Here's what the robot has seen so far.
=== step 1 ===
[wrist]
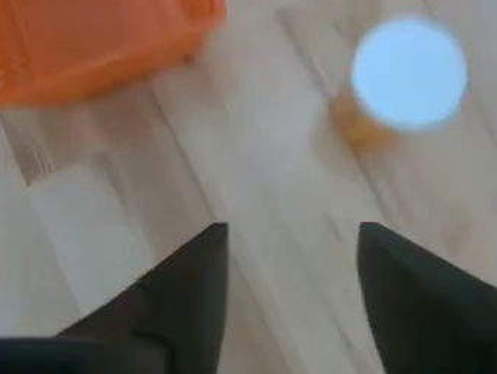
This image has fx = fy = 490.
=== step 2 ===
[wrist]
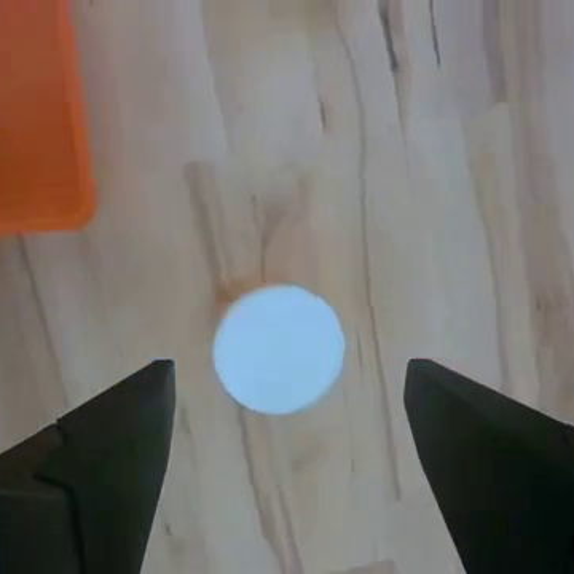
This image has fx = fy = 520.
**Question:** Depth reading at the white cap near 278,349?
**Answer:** 176 millimetres.

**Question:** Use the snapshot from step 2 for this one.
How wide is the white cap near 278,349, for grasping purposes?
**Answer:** 45 millimetres.

